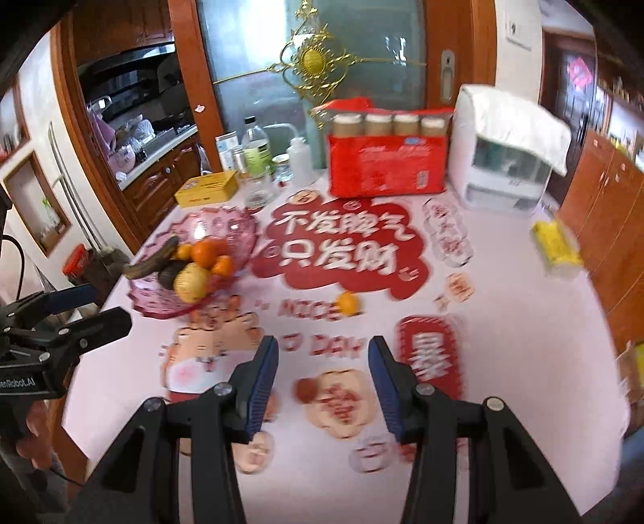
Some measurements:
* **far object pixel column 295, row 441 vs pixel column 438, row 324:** pixel column 438, row 324
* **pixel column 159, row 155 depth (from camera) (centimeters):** 120.9
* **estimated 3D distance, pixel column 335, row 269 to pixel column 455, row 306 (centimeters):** 20.9
